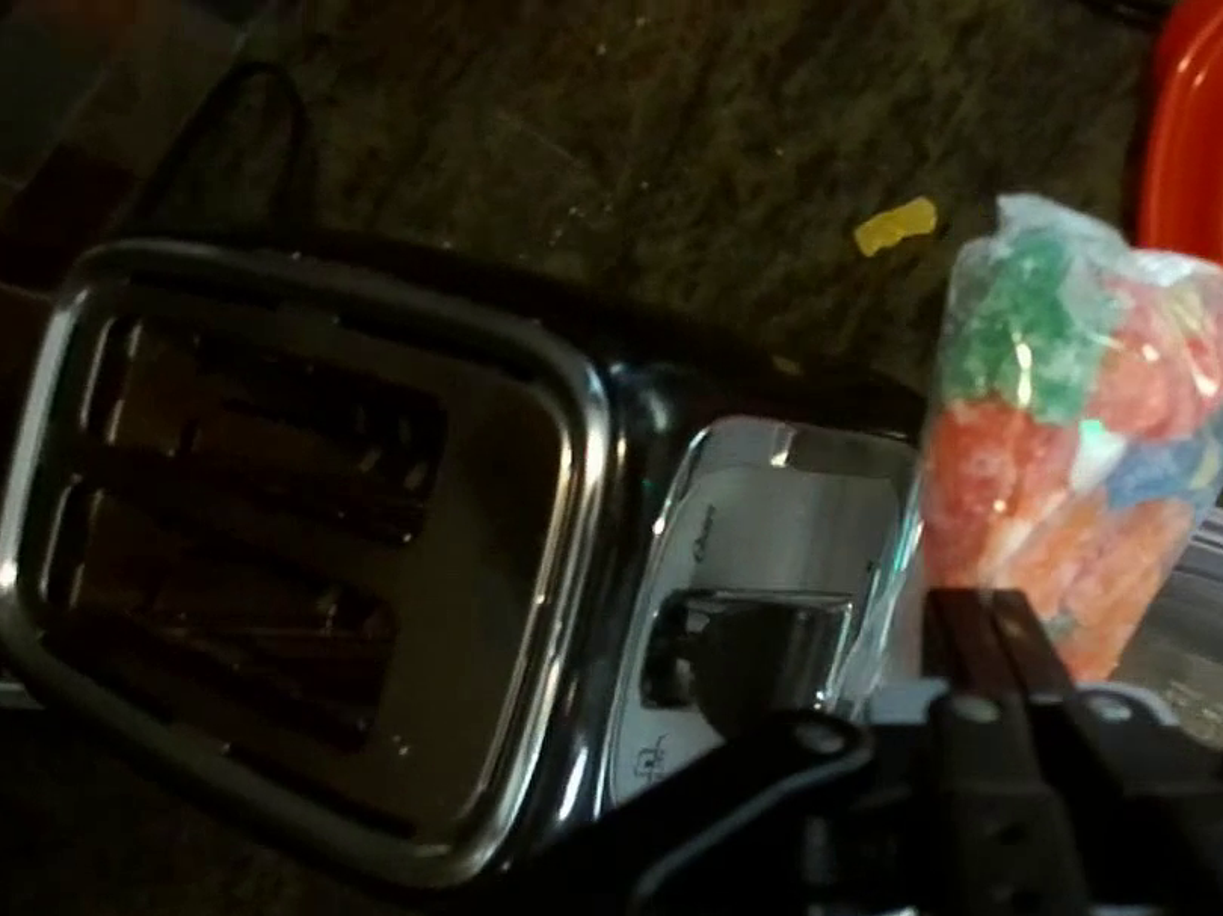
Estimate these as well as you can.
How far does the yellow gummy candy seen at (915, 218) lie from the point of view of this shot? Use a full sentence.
The distance from the camera to the yellow gummy candy seen at (915, 218) is 397 mm.

